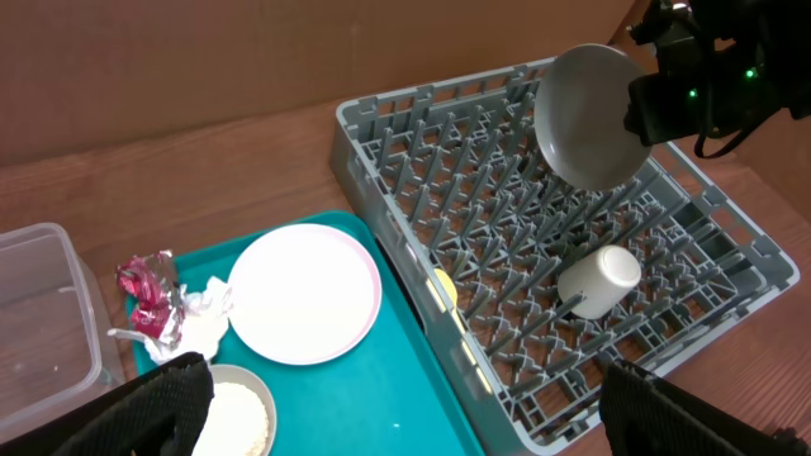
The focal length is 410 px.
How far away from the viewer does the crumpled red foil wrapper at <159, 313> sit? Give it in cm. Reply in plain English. Seen from the camera, the crumpled red foil wrapper at <159, 313> lies at a depth of 43.8 cm.
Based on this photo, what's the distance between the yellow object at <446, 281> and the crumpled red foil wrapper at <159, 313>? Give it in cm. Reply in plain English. The estimated distance from the crumpled red foil wrapper at <159, 313> to the yellow object at <446, 281> is 32.4 cm.
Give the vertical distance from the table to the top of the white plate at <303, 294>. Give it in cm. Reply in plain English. The top of the white plate at <303, 294> is 1.9 cm above the table.
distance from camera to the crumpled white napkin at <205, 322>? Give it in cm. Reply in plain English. The camera is separated from the crumpled white napkin at <205, 322> by 45.6 cm.
